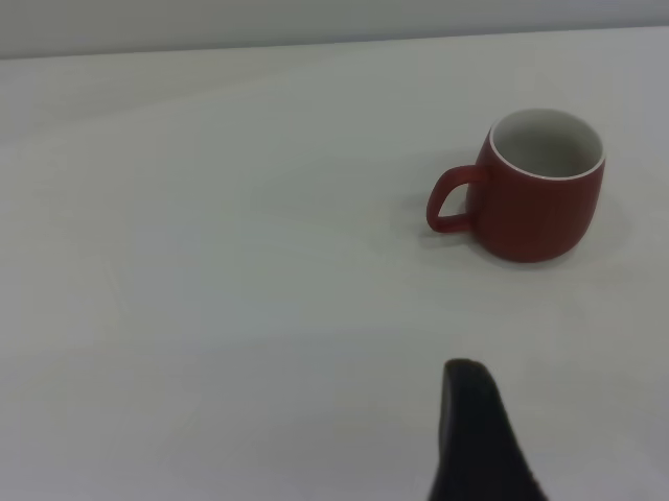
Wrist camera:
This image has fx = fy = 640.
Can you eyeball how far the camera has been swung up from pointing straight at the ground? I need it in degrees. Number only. 41
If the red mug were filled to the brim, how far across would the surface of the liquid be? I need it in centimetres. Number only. 7.6
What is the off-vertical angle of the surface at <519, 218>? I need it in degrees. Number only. 0
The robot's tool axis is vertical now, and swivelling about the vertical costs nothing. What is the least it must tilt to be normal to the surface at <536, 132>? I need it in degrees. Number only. 83
